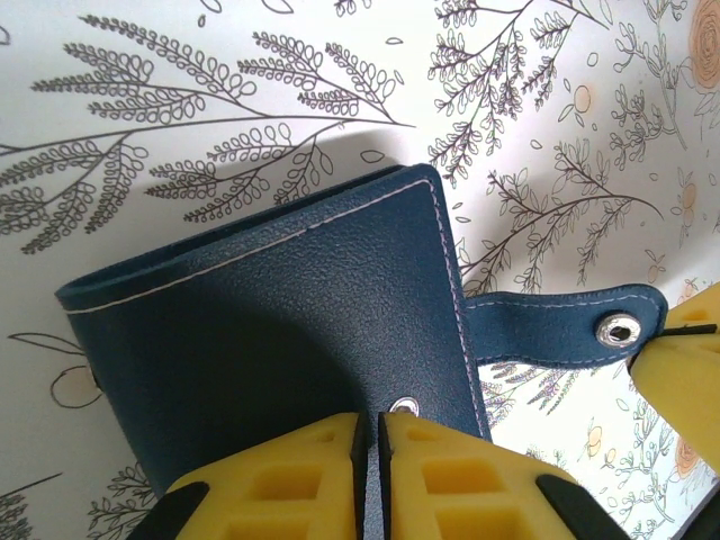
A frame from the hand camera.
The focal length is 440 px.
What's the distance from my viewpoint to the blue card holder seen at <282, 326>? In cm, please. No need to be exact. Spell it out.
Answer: Eight centimetres.
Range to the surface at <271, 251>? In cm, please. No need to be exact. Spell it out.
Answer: Eight centimetres.
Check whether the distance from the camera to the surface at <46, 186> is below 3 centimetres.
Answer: No.
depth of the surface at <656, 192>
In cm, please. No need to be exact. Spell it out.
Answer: Eighteen centimetres.
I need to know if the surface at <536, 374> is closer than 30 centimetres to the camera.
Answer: Yes.
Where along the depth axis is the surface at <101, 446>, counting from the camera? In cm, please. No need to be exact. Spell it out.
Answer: Eight centimetres.
